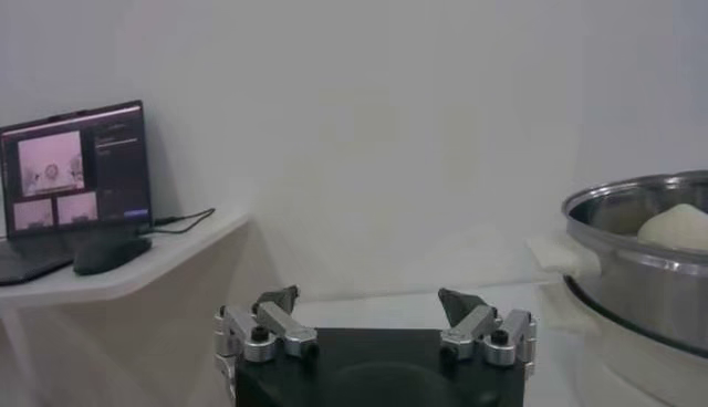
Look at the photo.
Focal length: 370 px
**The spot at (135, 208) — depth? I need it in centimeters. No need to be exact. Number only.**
69

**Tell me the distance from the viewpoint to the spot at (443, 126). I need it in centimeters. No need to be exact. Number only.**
65

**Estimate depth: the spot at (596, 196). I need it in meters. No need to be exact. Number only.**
0.42

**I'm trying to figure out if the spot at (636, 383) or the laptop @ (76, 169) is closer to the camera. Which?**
spot at (636, 383)

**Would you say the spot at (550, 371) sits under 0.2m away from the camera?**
no

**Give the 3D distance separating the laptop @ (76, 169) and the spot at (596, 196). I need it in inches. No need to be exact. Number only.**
35

